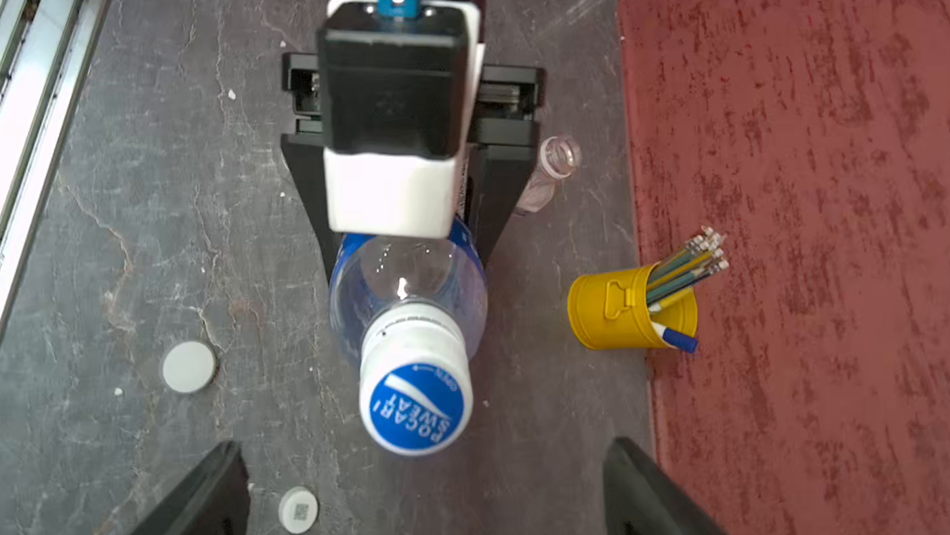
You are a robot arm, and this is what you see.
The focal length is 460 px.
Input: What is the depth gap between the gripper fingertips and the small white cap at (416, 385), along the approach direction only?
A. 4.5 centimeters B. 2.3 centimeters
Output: B
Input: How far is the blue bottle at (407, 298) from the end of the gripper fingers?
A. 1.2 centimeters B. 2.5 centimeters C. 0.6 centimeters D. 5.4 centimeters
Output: D
